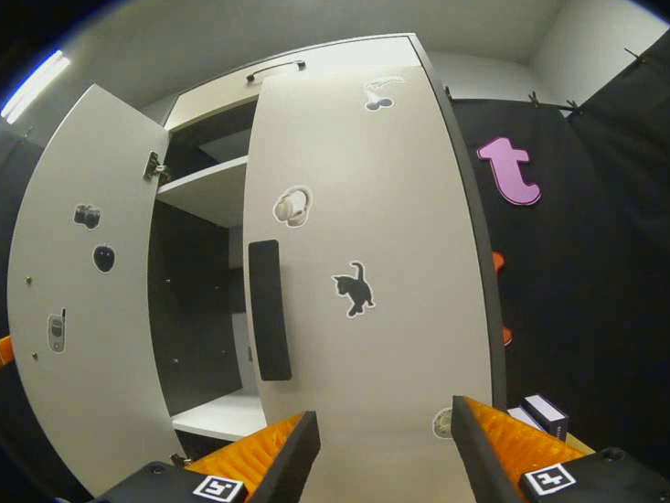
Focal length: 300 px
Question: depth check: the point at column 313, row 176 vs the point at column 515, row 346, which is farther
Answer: The point at column 515, row 346.

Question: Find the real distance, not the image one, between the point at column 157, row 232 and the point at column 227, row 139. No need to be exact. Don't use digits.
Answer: Twenty-seven centimetres.

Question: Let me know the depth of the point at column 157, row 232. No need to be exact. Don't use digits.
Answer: Forty-eight centimetres.

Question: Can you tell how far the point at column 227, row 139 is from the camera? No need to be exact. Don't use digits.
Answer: Fifty-eight centimetres.

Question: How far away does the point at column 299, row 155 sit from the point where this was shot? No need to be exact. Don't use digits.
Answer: Thirty-five centimetres.

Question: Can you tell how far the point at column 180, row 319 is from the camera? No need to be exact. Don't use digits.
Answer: Fifty-one centimetres.

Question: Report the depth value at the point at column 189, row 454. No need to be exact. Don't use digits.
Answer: Thirty-eight centimetres.

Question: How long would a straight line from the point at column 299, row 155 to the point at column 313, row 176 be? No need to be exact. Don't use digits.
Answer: Four centimetres.

